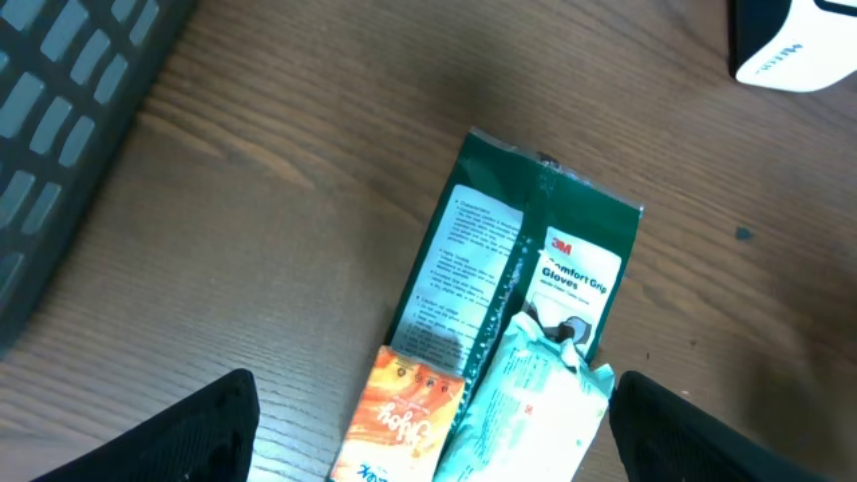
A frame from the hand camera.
[INFO] TCP delta to the pale green wipes packet @ (537, 410): Right 0.061 m, down 0.123 m, forward 0.109 m.
[INFO] gripper lateral delta to the orange tissue packet @ (397, 433): Left 0.018 m.
[INFO] range to the orange tissue packet @ (397, 433): 0.231 m.
[INFO] required vertical gripper shift to the orange tissue packet @ (397, 433), wrist frame: Down 0.121 m.
